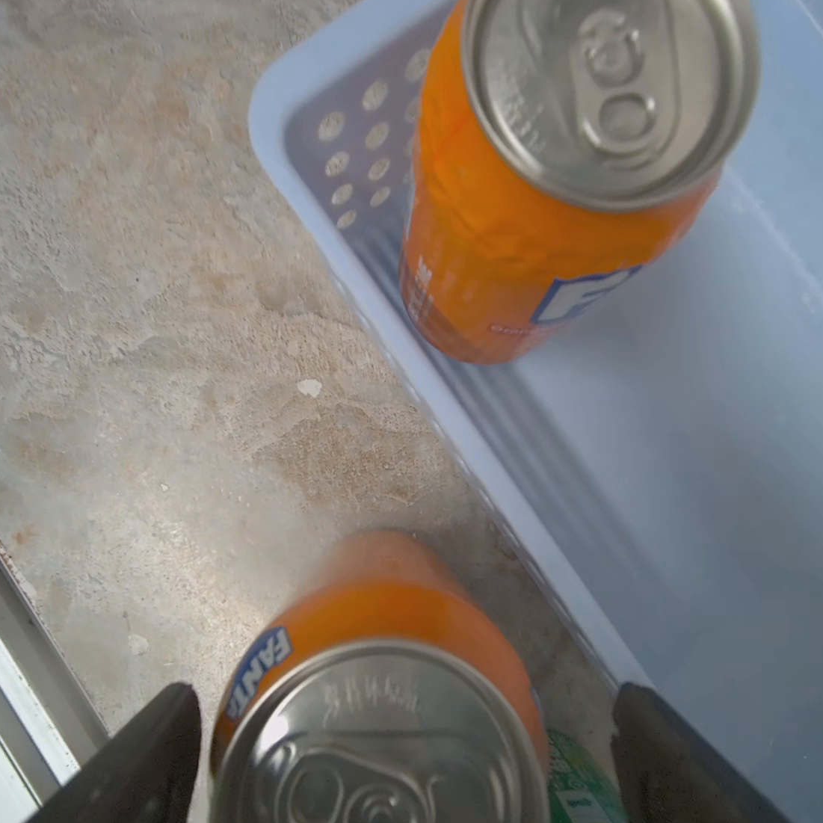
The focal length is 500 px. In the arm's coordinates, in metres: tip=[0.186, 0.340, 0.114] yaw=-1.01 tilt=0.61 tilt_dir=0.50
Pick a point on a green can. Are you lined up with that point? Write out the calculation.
Green can: pixel (587, 806)
Going straight down, the gripper lands at: (408, 707)
Error right in the picture ≈ 0.054 m
Error up in the picture ≈ -0.045 m
Picture right, in the arm's axes = (cos(yaw), sin(yaw)) = (cos(-1.01), sin(-1.01)) = (0.532, -0.847)
Picture up, in the arm's axes = (-sin(yaw), cos(yaw)) = (0.847, 0.532)
Move = error right × picture right + error up × picture up = 0.054 × (0.532, -0.847) + (-0.045) × (0.847, 0.532) = (-0.009, -0.070) m
Goal = tip + move = (0.186, 0.340) + (-0.009, -0.070) = (0.177, 0.270) m
Length of the move = √((-0.009)² + (-0.070)²) = 0.071 m
Lined up (within 0.02 m)? 0.071 ≥ 0.02, so no
